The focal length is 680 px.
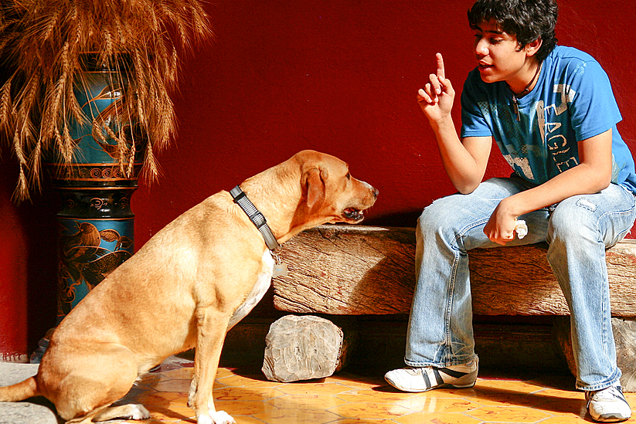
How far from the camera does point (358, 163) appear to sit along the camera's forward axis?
364 centimetres

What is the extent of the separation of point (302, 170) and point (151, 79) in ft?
3.09

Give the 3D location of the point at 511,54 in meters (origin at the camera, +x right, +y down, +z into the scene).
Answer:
(0.79, -0.65, 2.76)

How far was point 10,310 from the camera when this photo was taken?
11.1 ft

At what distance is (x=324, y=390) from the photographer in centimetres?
307

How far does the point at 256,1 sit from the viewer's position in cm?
360

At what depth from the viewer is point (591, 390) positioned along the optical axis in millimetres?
2627

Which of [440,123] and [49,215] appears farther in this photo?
[49,215]

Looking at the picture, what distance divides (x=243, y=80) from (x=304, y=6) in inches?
20.2

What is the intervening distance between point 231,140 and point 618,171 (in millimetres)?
1958

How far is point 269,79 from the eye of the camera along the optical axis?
12.0 ft

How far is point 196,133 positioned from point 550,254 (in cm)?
198

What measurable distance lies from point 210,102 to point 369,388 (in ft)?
5.65

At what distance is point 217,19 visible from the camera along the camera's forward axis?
3631 millimetres

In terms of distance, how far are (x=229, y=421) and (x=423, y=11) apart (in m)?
2.22

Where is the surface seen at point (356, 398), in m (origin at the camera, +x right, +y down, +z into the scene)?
(0.17, 0.80, 2.94)

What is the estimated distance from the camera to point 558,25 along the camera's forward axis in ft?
11.2

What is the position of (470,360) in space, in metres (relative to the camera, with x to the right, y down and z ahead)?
(0.68, 0.66, 3.01)

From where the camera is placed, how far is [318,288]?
324 cm

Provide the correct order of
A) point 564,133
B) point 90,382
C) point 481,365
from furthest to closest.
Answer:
point 481,365 → point 564,133 → point 90,382

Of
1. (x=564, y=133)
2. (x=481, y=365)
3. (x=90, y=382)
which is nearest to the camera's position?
(x=90, y=382)

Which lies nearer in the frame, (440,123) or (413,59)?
(440,123)
